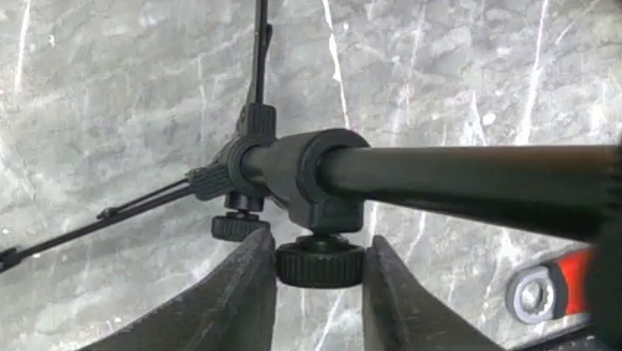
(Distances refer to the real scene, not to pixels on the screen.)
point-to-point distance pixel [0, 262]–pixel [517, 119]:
27 cm
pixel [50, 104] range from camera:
27 cm
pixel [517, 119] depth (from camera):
35 cm
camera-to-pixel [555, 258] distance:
36 cm
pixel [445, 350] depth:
8 cm
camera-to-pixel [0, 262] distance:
26 cm
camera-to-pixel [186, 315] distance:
9 cm
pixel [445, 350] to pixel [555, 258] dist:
31 cm
